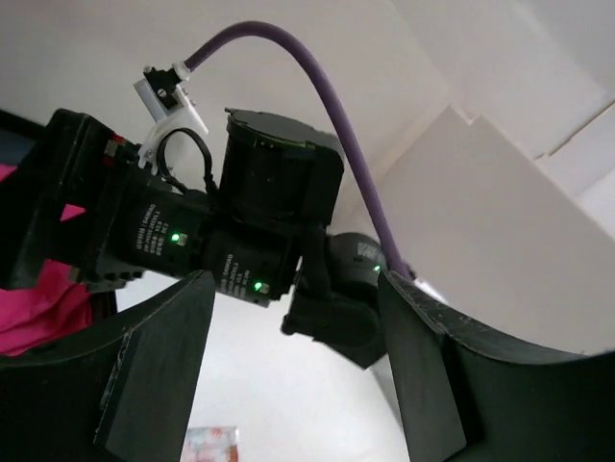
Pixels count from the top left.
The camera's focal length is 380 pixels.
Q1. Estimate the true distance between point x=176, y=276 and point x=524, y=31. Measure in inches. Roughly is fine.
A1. Looks like 37in.

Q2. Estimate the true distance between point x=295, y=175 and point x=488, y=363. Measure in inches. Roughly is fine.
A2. Looks like 6in.

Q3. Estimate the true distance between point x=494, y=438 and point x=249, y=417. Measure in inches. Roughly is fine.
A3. Looks like 21in.

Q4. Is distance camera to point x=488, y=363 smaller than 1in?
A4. no

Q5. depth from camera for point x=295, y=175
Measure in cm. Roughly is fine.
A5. About 21cm.

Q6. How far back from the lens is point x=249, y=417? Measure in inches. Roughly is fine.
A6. Approximately 21in.

